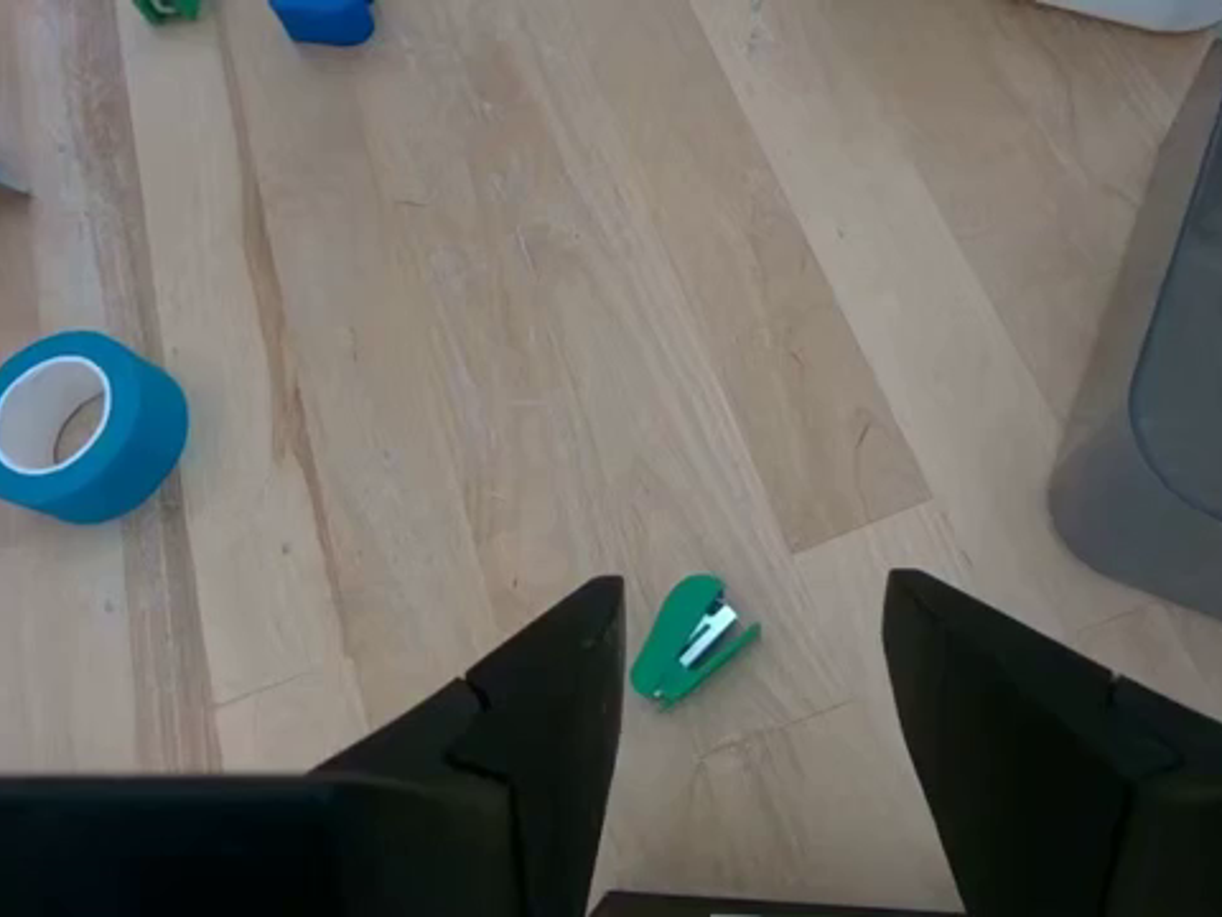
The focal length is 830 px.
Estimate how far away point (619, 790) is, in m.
0.239
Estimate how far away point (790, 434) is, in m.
0.270
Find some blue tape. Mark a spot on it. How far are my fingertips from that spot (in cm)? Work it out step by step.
Where the fingertips would meet: at (754, 603), depth ≈ 10.9 cm
Blue tape: at (72, 368), depth ≈ 28.1 cm
Forward = object depth - fingertip depth = 28.1 - 10.9 = 17.2 cm
Right of the fingertips ≈ -21.8 cm
Down from the fingertips ≈ -5.1 cm
Distance = sqrt(forward^2 + right^2 + down^2) = sqrt(17.2^2 + (-21.8)^2 + (-5.1)^2) = 28.2 cm
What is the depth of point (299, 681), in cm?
25.9
